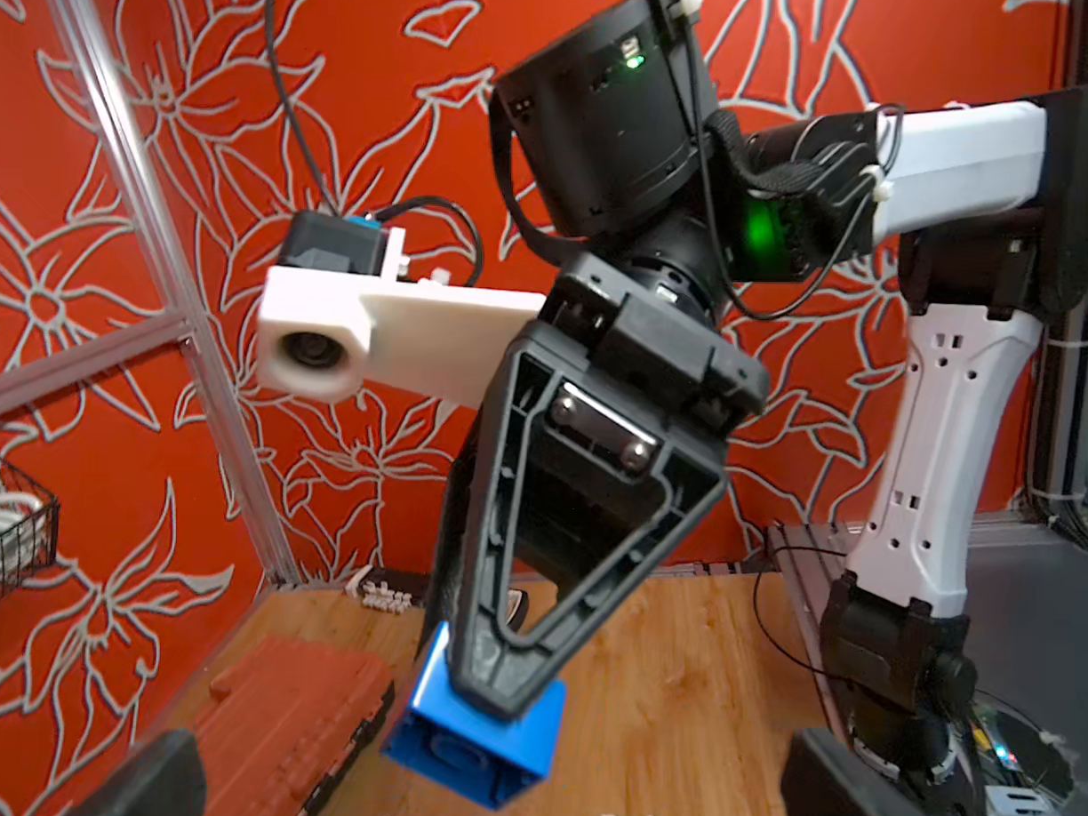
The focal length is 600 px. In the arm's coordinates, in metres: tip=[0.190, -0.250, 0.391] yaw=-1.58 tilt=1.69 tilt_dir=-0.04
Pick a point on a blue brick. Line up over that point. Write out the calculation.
Blue brick: pixel (469, 749)
Going straight down, the gripper lands: below the picture
Offset right in the picture ≈ -0.009 m
Offset up in the picture ≈ 0.025 m
Picture right, in the arm's axes = (cos(yaw), sin(yaw)) = (cos(-1.58), sin(-1.58)) = (-0.009, -1.000)
Picture up, in the arm's axes = (-sin(yaw), cos(yaw)) = (1.000, -0.009)
Move = offset right · picture right + offset up · picture up = -0.009 · (-0.009, -1.000) + 0.025 · (1.000, -0.009) = (0.025, 0.009) m
Goal = tip + move = (0.190, -0.250) + (0.025, 0.009) = (0.215, -0.241) m
Distance to move = √(0.025² + 0.009²) = 0.027 m
Already lined up (within 0.02 m)? 0.027 ≥ 0.02, so no
